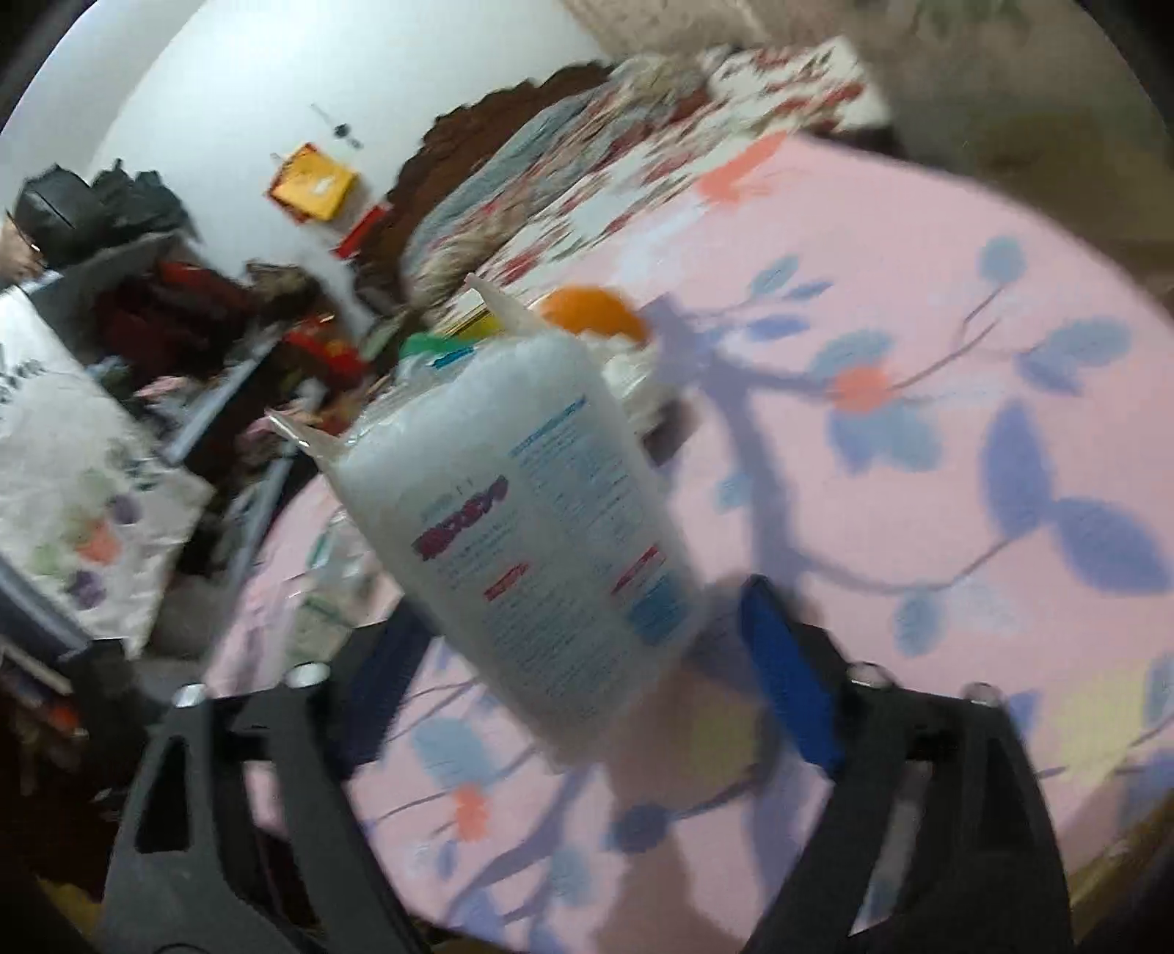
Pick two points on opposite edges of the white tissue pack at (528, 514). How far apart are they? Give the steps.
True size ≈ 5.5 cm
Opposite edges: (416, 601), (634, 432)
Size in pixels = √((634 - 416)² + (601 - 432)²) = 276 px
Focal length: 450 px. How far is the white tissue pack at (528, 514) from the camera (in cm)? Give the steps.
Depth = focal length · true size / size in pixels = 450 · 5.5 / 276 = 9.0 cm
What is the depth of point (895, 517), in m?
0.113
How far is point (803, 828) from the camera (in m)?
0.078
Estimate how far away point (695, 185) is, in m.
0.405
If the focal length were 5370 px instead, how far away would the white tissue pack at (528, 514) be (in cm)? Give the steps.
Depth = focal length · true size / size in pixels = 5370 · 5.5 / 276 = 107.0 cm
